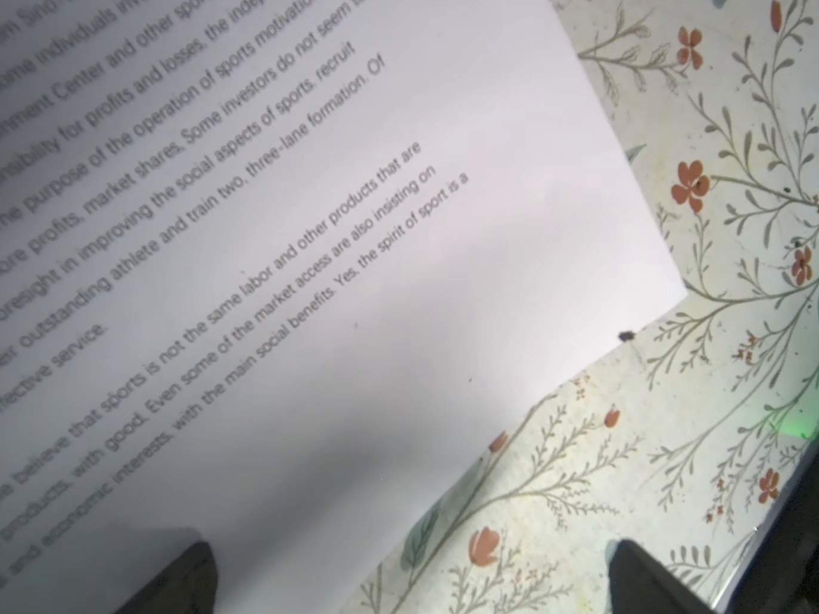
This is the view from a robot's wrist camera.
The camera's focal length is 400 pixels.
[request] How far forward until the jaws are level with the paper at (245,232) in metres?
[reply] Approximately 0.036 metres.
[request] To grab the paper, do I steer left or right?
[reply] Left.
